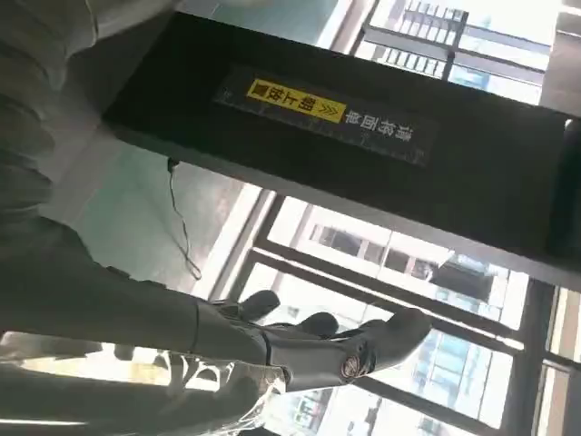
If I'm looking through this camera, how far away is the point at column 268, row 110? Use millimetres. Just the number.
365
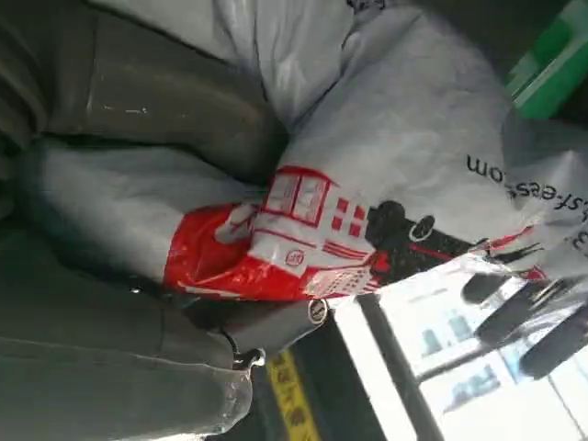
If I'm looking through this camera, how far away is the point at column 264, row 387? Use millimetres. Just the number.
329
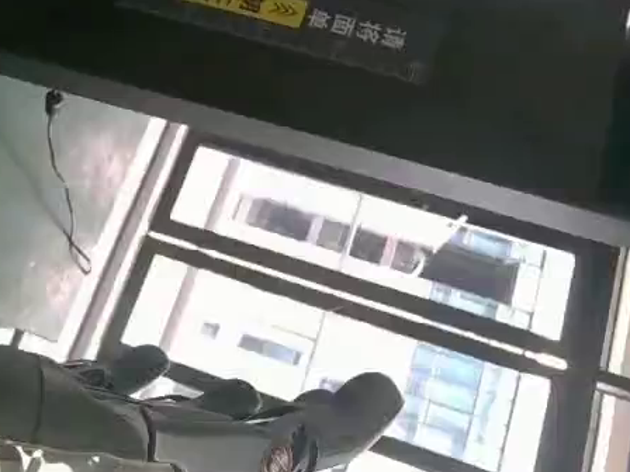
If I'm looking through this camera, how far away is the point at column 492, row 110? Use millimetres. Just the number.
369
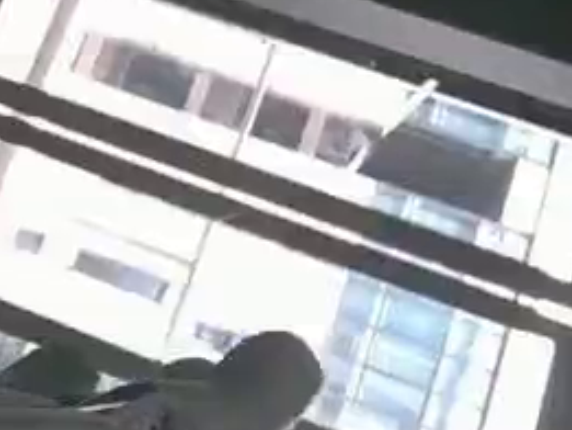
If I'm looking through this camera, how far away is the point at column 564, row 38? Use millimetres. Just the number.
371
